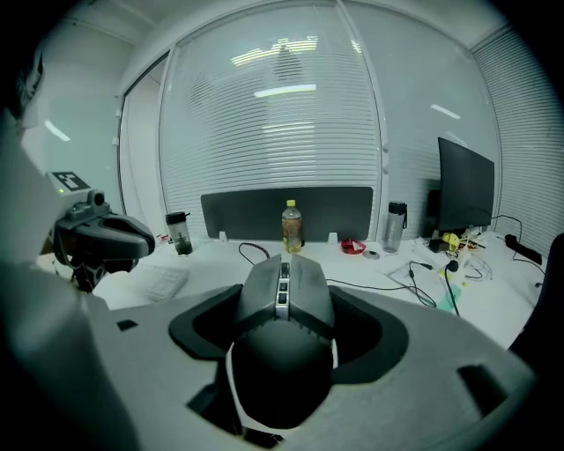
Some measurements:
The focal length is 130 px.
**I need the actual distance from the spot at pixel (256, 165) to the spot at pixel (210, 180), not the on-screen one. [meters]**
0.28 m

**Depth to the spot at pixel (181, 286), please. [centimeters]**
33 cm

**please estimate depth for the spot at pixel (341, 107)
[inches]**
17 in

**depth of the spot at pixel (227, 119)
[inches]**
21 in

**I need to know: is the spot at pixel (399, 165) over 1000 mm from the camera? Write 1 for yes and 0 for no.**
0

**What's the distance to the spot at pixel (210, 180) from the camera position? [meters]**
0.63 m

